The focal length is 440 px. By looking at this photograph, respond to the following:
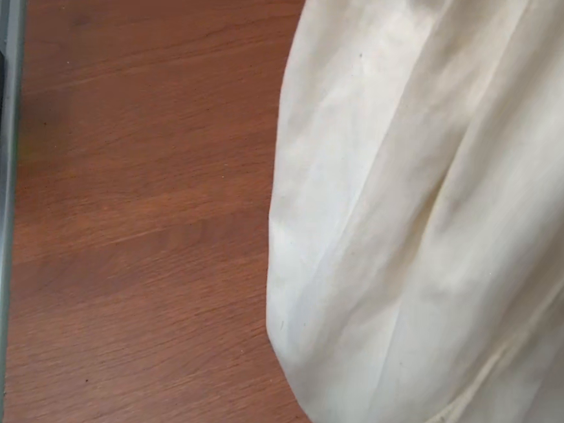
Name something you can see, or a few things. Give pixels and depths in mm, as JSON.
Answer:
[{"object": "table", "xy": [163, 231], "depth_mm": 336}]

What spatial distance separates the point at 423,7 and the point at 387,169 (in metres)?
0.039

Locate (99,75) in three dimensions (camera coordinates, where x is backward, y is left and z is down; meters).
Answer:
(-0.413, 0.162, -0.115)

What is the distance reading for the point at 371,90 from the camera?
0.394ft

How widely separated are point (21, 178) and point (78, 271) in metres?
0.095

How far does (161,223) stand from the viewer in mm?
339

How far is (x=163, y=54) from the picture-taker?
16.66 inches

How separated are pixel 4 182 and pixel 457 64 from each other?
0.364 metres

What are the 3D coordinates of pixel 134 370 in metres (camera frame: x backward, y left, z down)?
(-0.290, 0.092, 0.095)

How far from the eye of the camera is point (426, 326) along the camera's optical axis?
11.5cm

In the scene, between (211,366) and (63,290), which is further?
(63,290)

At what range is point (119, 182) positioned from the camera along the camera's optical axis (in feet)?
1.176

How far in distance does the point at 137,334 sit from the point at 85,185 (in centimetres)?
12.5

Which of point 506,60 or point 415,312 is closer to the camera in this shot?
point 506,60

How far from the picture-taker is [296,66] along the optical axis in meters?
0.133

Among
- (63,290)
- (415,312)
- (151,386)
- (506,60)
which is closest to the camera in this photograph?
(506,60)

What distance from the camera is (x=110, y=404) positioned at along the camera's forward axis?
0.282 meters

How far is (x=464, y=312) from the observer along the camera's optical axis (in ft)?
0.351
